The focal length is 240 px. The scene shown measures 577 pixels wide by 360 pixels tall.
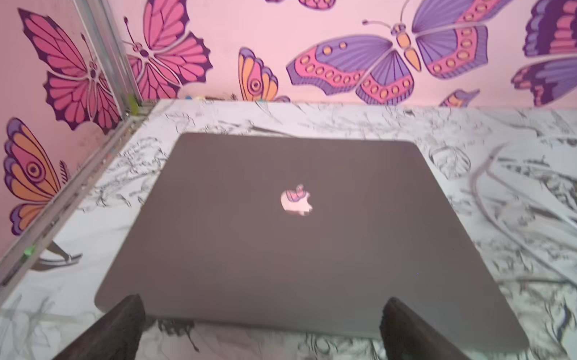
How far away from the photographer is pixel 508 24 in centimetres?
38.3

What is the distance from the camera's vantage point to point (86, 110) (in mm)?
351

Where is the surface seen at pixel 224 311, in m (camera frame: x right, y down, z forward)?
(-0.047, 0.090, 0.176)

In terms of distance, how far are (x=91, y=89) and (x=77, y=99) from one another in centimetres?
3.4

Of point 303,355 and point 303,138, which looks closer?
point 303,355

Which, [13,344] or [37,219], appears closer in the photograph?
[13,344]

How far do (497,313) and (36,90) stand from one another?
512mm

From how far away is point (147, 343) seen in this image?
16.7cm

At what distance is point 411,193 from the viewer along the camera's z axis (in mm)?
268

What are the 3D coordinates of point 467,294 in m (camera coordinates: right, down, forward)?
(0.133, 0.080, 0.200)

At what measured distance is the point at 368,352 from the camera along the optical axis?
0.582 ft

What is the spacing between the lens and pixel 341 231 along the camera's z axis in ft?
0.753

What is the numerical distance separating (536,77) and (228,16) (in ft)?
1.644

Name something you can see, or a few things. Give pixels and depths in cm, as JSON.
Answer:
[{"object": "dark grey laptop", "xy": [302, 230], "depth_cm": 22.7}]

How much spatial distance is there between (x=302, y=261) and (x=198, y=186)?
0.134m

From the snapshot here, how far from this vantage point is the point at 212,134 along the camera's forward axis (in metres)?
0.324

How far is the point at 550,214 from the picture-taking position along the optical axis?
0.275 m

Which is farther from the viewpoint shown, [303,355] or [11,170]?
[11,170]
